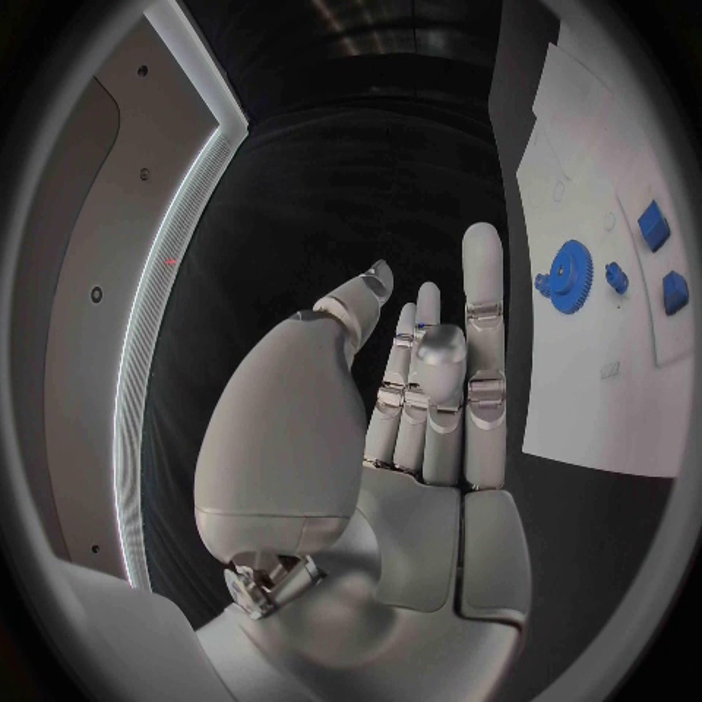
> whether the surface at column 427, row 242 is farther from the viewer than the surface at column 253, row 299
no
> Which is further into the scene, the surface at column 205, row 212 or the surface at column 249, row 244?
surface at column 205, row 212
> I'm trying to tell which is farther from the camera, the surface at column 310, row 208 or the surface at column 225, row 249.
surface at column 225, row 249
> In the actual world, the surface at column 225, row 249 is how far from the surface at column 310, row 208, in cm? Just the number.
46.8
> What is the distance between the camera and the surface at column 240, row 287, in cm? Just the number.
70.4
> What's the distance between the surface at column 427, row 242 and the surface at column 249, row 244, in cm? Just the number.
70.1
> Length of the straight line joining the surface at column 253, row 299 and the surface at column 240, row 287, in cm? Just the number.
10.4
